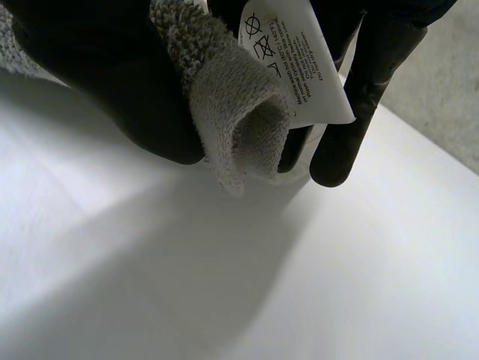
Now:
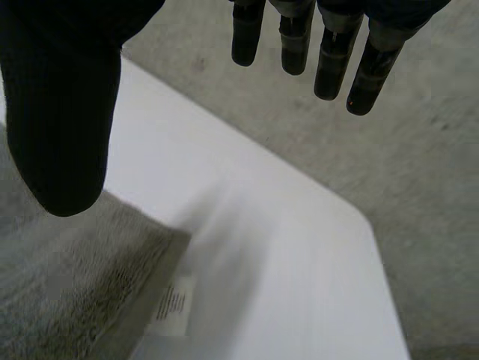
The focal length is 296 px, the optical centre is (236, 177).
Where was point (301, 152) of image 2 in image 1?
[470, 142]
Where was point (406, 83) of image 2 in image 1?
out of view
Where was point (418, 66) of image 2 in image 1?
out of view
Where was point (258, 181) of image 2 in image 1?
[419, 168]
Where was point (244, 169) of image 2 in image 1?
[404, 153]
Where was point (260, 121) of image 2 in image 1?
[421, 103]
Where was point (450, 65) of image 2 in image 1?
out of view
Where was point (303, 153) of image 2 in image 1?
[472, 143]
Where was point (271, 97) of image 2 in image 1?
[443, 75]
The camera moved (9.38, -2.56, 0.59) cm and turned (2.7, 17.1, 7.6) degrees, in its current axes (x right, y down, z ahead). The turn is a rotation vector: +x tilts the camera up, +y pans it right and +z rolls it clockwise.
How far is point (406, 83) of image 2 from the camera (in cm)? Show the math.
Match in image 1: out of view, so can't triangulate
Depth ≈ 49.3 cm
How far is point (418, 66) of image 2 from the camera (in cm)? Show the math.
Match in image 1: out of view, so can't triangulate
Depth ≈ 47.9 cm
